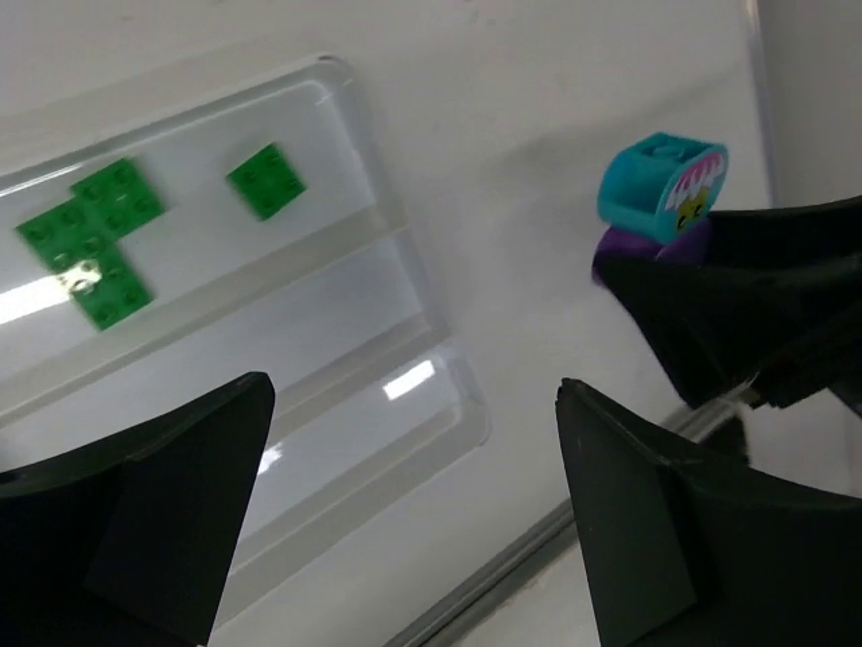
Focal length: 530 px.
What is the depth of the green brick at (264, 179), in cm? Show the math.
Actual span ~ 3.1 cm
Opposite edges: (249, 160), (285, 205)
Span in pixels = sqrt((285 - 249)**2 + (205 - 160)**2) = 58 px
Distance = focal length * actual span / span in pixels = 530 * 3.1 / 58 = 28.3 cm
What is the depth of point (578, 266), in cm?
44.3
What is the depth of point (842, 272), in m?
0.182
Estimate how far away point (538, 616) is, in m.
0.483
